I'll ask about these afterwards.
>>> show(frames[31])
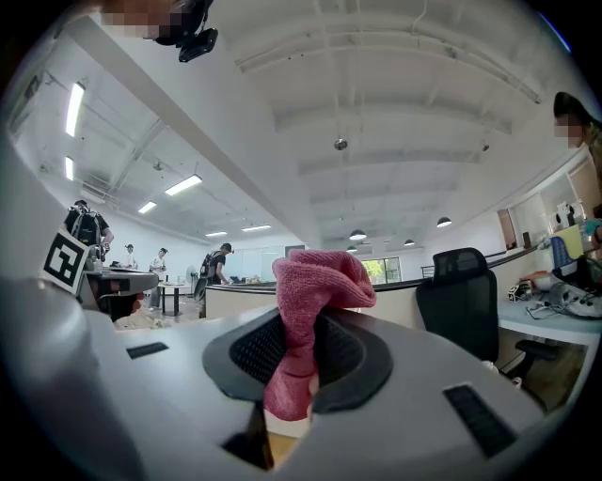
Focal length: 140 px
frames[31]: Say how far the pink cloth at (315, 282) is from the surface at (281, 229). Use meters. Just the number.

5.57

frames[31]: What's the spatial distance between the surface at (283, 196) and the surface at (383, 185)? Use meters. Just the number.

3.04

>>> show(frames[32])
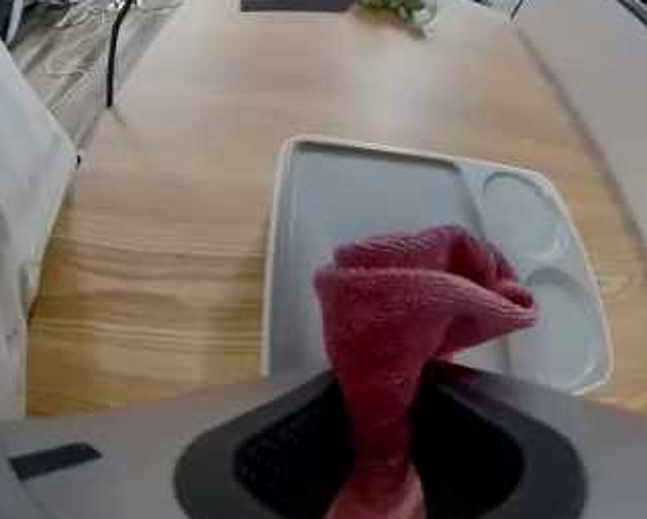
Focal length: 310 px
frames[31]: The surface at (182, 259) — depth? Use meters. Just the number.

4.64

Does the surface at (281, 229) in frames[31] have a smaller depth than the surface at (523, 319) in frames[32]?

No

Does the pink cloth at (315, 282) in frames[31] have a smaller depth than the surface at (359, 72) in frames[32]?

Yes

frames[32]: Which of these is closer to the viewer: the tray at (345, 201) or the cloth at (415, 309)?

cloth

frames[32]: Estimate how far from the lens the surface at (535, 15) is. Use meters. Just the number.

0.55

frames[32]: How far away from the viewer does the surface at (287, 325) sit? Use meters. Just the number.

0.17

